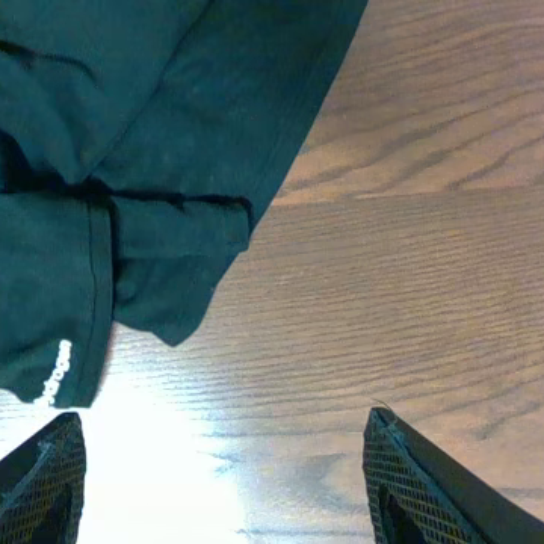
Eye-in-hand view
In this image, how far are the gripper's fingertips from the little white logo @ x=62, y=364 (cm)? 28 centimetres
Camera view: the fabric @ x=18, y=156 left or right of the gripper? left
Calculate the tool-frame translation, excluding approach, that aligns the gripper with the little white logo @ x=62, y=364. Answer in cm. left by 11 centimetres and down by 13 centimetres
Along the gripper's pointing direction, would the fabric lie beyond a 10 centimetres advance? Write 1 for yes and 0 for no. 1
